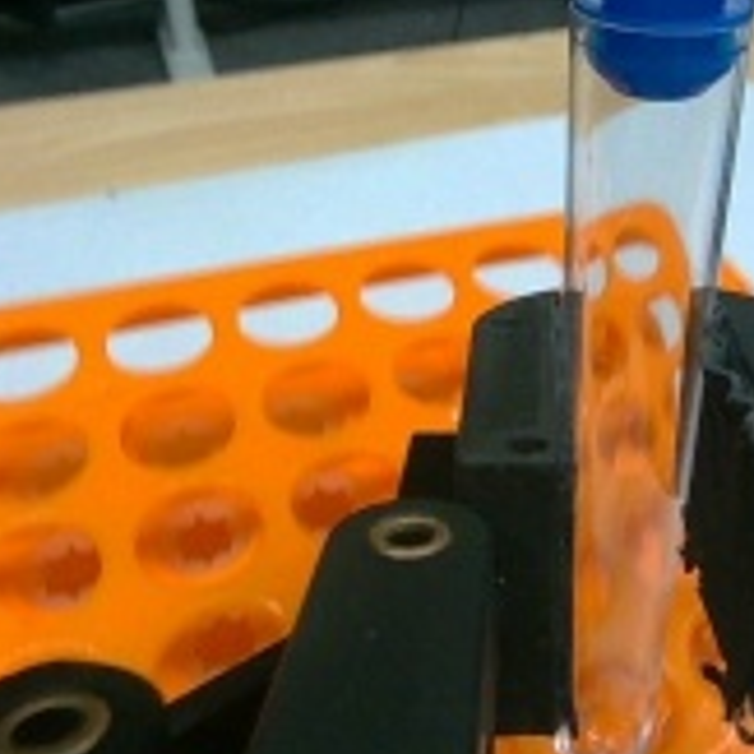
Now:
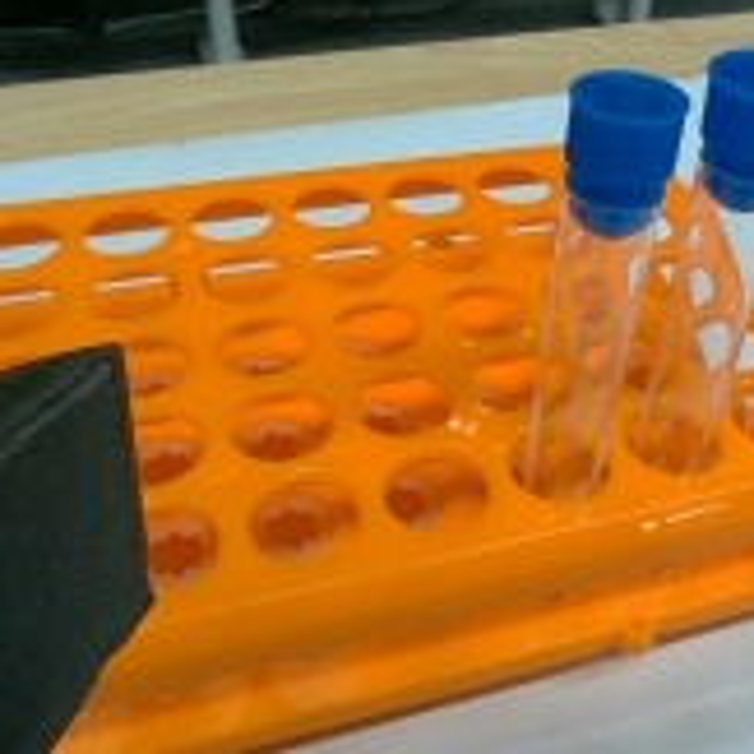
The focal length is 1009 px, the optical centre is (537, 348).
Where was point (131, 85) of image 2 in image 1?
[59, 115]
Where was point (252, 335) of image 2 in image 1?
[185, 515]
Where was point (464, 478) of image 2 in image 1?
hidden
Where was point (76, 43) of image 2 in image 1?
[27, 32]
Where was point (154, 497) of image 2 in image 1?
out of view
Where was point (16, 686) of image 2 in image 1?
on the gripper
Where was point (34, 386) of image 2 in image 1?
on the gripper
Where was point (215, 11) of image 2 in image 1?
out of view
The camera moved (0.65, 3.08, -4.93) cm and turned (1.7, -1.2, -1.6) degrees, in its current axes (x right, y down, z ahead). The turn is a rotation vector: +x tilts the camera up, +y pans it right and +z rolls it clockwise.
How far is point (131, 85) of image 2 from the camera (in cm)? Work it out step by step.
In image 1: (59, 115)
Lens distortion: small
Without the rotation = (59, 115) rotated by (-1.7, 1.2, 1.6) degrees = (94, 136)
Disparity in y = 136 - 85 = 51 px
Pixels from centre = 136 - 348 = -212 px
Depth = (focal length * move down - pixels from centre * move ahead) / disparity = (1009 * 3.08 - (-212) * (-4.93)) / 51 = (3107.72 - 1045.16) / 51 = 2062.56 / 51 = 40.4 cm
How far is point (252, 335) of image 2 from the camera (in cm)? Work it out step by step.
In image 1: (185, 515)
Lens distortion: small
Without the rotation = (185, 515) rotated by (-1.7, 1.2, 1.6) degrees = (202, 535)
Disparity in y = 535 - 335 = 200 px
Pixels from centre = 535 - 348 = 187 px
Depth = (focal length * move down - pixels from centre * move ahead) / disparity = (1009 * 3.08 - 187 * (-4.93)) / 200 = (3107.72 - (-921.91)) / 200 = 4029.63 / 200 = 20.1 cm
